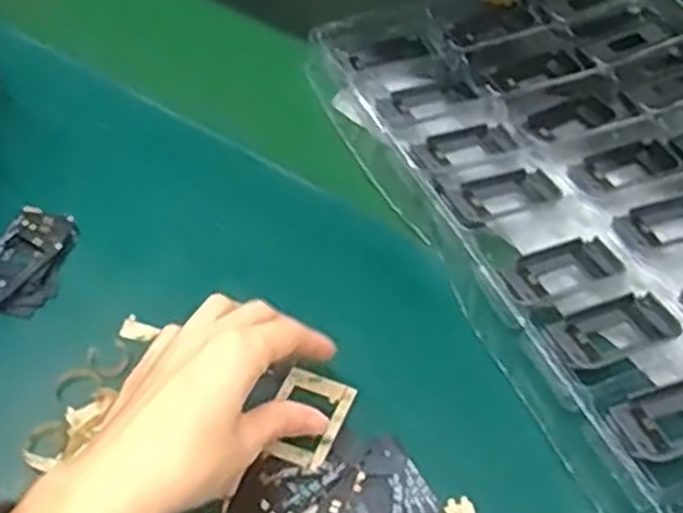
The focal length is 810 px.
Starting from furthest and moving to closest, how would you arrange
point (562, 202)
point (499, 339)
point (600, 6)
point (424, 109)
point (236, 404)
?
point (600, 6) → point (424, 109) → point (562, 202) → point (499, 339) → point (236, 404)

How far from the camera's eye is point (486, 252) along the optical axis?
1.628ft

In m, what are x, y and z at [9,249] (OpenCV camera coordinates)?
(-0.208, -0.005, 0.513)

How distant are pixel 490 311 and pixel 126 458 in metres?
0.231

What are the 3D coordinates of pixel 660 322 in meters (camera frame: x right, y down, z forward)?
(0.182, 0.038, 0.456)

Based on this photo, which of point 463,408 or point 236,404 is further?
point 463,408

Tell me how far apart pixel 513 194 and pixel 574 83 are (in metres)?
0.132

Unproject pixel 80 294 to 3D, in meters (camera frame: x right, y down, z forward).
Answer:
(-0.158, 0.023, 0.494)

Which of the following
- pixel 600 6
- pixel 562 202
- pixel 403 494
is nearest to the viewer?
pixel 403 494

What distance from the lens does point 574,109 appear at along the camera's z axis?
0.597m

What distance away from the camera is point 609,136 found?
22.72 inches

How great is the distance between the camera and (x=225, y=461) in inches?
13.58

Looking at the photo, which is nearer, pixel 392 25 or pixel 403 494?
pixel 403 494

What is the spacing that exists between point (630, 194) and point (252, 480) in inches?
12.19

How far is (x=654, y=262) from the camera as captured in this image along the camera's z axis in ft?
1.609

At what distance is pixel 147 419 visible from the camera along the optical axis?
0.340m

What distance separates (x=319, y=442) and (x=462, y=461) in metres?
0.075

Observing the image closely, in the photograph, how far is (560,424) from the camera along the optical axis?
423 mm

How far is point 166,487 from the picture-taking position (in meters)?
0.323

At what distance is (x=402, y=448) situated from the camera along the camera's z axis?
0.423 meters

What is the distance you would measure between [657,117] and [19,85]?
0.472m

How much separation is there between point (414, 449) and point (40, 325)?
0.232 meters
